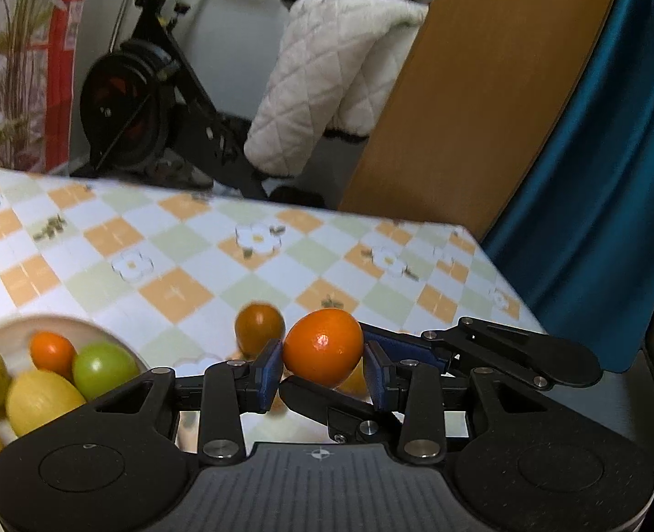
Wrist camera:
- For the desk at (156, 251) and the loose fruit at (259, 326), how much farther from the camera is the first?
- 0.063 m.
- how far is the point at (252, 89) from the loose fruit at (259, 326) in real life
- 1.144 m.
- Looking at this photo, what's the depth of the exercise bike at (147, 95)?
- 0.900 m.
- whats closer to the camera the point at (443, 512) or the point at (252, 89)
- The point at (443, 512).
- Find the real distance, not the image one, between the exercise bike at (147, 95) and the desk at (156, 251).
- 0.882 m.
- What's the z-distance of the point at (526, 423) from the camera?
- 0.062 m.
